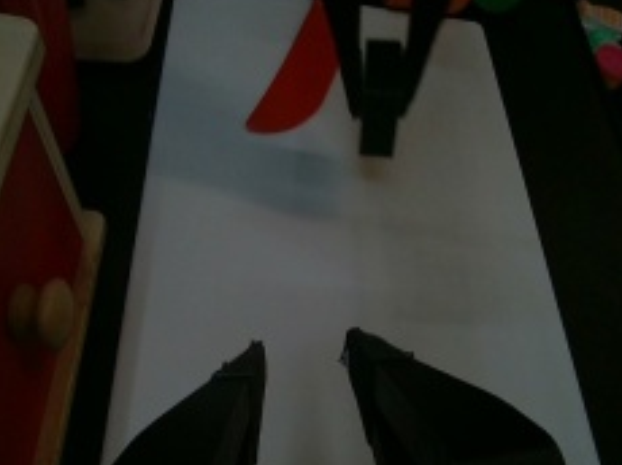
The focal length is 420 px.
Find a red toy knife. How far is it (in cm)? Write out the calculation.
Pixel: (290, 79)
Endpoints: (281, 63), (329, 90)
Apparent span = sqrt((329 - 281)^2 + (90 - 63)^2) = 55 px
Physical span ≈ 4.0 cm
Depth = focal length * physical span / apparent span = 420 * 4.0 / 55 = 30.5 cm
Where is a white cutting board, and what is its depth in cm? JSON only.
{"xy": [304, 250], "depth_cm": 26.8}
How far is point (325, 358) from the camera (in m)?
0.244
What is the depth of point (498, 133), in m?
0.328
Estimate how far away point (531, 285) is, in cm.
28.0
